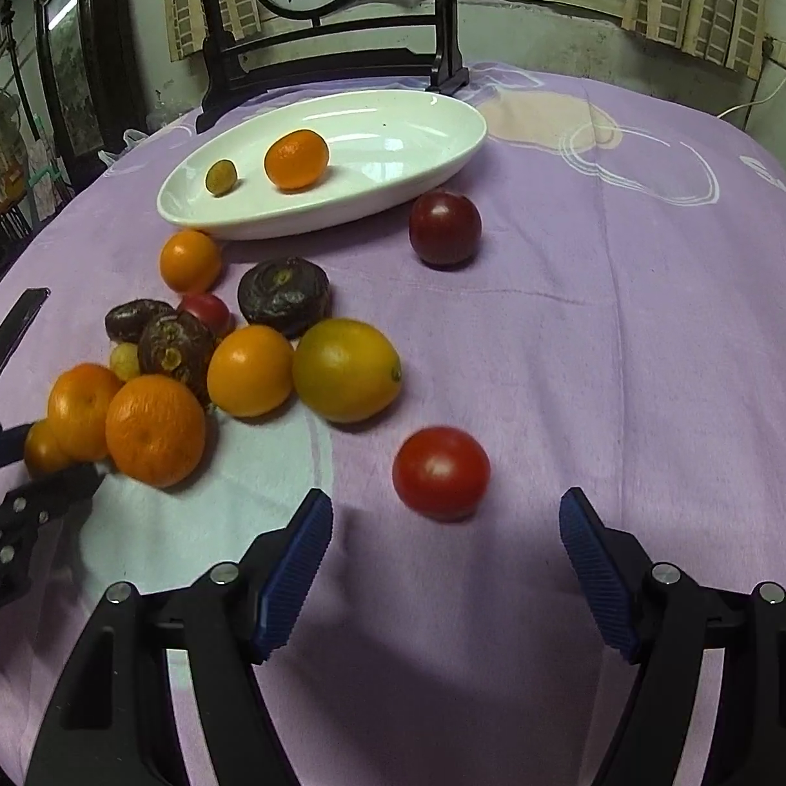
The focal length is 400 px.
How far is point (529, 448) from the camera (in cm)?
14.4
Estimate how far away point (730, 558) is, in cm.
11.2
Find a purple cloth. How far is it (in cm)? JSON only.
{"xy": [654, 334], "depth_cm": 17.2}
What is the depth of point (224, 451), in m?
0.144
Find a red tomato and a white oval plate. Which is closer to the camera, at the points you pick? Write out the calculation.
Red tomato: at (443, 471), depth ≈ 11.3 cm
White oval plate: at (396, 142), depth ≈ 28.1 cm
Comparison: 11.3 < 28.1
Answer: red tomato
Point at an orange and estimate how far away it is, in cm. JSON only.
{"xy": [156, 422], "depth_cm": 11.6}
